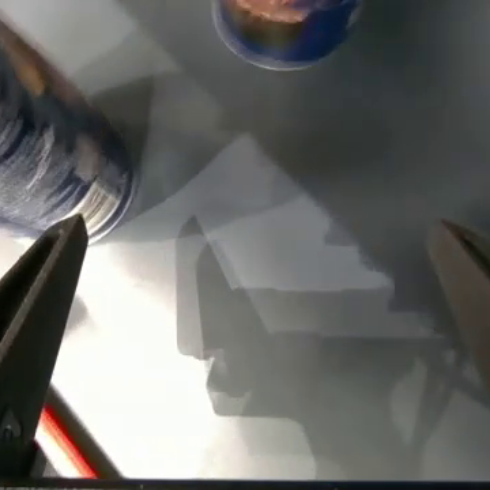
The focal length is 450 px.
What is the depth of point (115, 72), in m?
0.23
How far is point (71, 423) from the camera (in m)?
0.19
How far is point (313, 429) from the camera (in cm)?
18.8
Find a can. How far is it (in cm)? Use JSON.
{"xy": [281, 33], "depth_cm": 18.7}
